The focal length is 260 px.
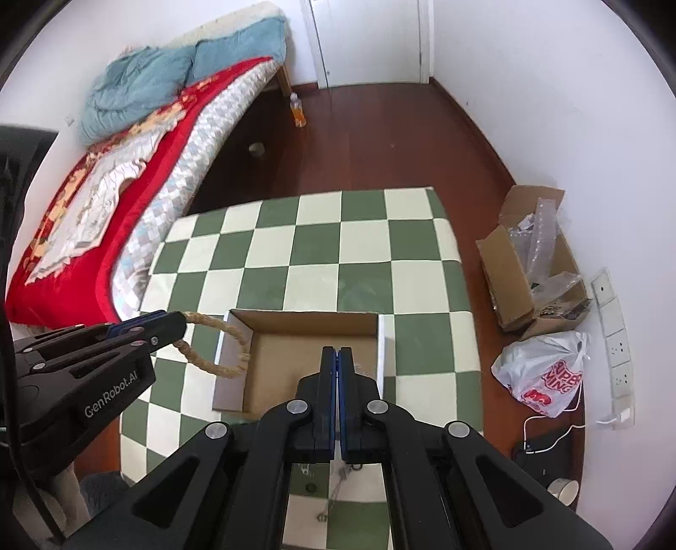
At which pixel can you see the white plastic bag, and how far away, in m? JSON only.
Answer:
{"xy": [545, 372], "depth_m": 0.484}

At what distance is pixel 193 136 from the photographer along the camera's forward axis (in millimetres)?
674

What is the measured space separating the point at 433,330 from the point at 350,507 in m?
0.249

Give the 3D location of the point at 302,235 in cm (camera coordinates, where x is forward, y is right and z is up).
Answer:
(41.4, -5.5, 8.3)

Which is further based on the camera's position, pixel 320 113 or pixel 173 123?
pixel 320 113

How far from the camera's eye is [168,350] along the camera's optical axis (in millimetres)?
352

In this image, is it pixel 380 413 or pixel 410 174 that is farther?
pixel 410 174

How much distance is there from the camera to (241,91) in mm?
881

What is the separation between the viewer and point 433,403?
27.5 centimetres

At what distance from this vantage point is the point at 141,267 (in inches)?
18.17

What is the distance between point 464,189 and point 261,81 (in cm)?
117.4

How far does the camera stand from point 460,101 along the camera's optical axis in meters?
1.227

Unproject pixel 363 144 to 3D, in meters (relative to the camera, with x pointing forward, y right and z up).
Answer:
(1.230, 0.142, 0.757)

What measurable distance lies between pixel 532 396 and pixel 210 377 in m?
0.753

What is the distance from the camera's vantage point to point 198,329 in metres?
0.363

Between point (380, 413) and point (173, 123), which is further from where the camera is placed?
point (173, 123)

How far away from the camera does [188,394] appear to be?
317mm

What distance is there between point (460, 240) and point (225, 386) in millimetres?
908
